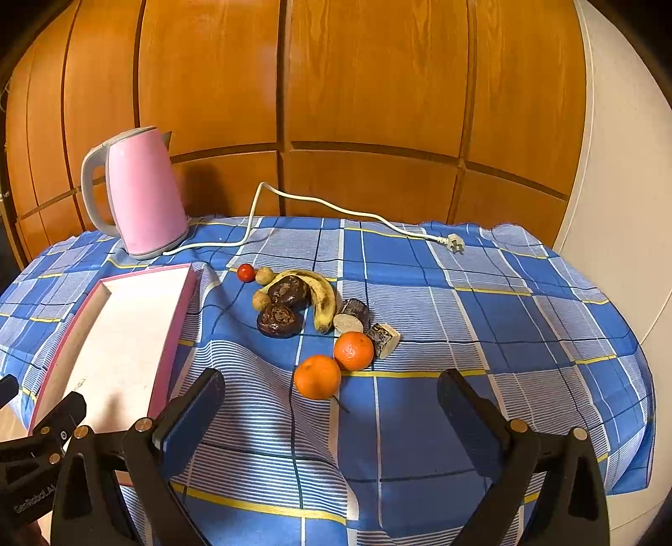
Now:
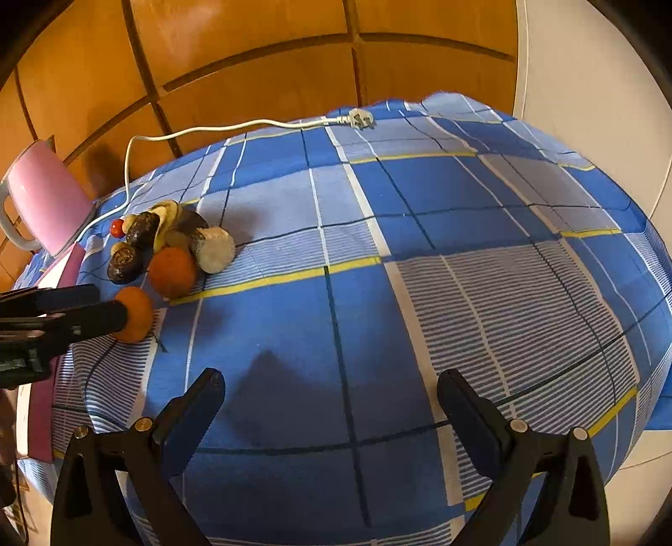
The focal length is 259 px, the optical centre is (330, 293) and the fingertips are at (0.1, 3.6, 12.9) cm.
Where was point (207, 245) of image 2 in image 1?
[390, 341]
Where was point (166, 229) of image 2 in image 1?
[332, 308]
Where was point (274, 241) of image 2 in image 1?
[421, 345]
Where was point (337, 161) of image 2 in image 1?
[447, 285]
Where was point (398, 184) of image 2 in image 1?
[487, 316]
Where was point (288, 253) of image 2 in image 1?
[432, 357]
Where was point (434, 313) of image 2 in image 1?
[512, 406]
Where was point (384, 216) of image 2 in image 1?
[483, 341]
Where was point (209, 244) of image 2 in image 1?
[392, 340]
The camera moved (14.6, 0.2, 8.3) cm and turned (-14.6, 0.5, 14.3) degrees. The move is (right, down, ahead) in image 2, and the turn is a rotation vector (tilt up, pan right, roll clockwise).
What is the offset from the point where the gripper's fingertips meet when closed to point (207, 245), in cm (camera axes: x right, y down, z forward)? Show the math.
In image 1: (390, 341)
Lens distortion: too large to triangulate
Depth by eye: about 16.7 cm
Right of the camera: about -8.7 cm
Down from the camera: about -3.4 cm
Offset = (right, down, depth) - fingertips = (-8.7, -3.4, 16.7) - (0.1, 3.6, 12.9) = (-8.8, -7.0, 3.8) cm
Between the fingers? no
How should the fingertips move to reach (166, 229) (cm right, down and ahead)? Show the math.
In image 1: (332, 308)
Lens distortion: too large to triangulate
Depth by eye: about 20.0 cm
Right of the camera: about -15.3 cm
Down from the camera: about -6.0 cm
Offset = (right, down, depth) - fingertips = (-15.3, -6.0, 20.0) - (0.1, 3.6, 12.9) = (-15.4, -9.6, 7.1) cm
Between the fingers? no
